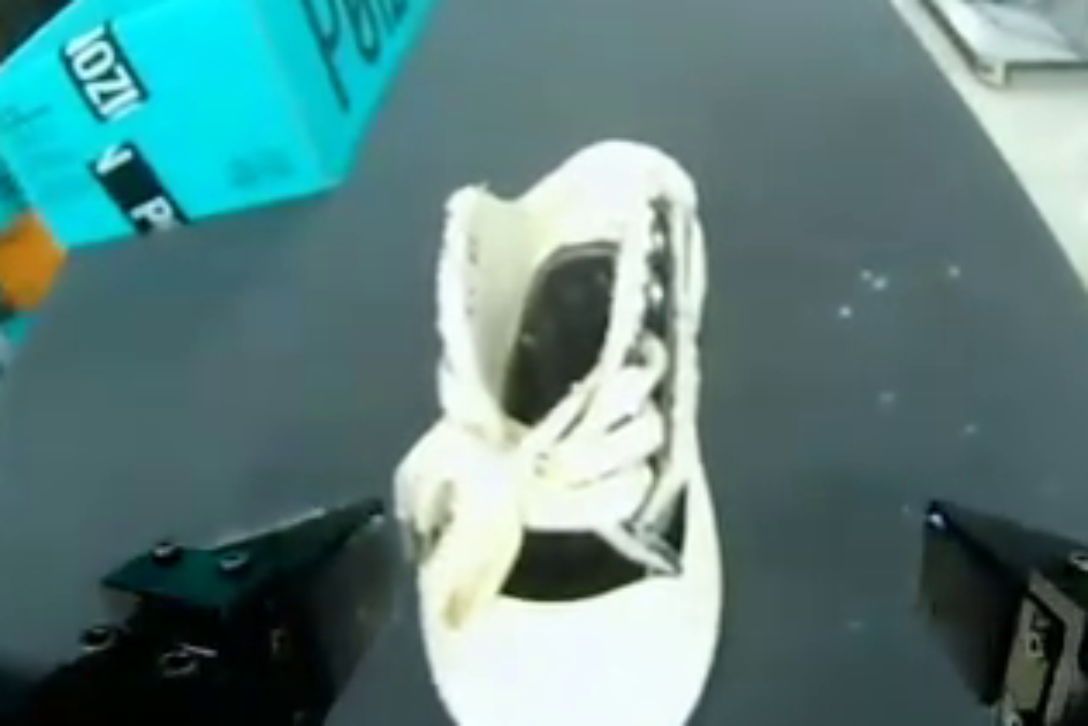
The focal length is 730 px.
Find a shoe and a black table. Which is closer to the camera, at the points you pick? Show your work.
Shoe: pixel (568, 447), depth ≈ 19.2 cm
Black table: pixel (944, 205), depth ≈ 36.1 cm
Compare the depths: 19.2 < 36.1
Answer: shoe
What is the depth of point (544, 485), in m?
0.189
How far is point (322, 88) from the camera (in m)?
0.431
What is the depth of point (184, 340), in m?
0.357
